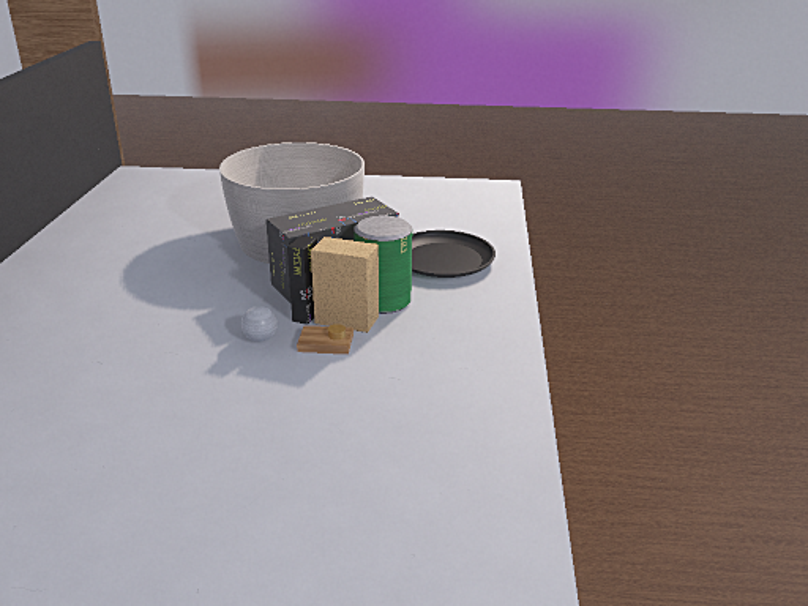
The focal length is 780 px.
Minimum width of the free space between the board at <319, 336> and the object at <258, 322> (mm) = 30
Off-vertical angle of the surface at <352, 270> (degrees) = 0
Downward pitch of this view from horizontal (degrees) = 29
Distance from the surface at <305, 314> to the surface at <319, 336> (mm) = 54
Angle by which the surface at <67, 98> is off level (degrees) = 90
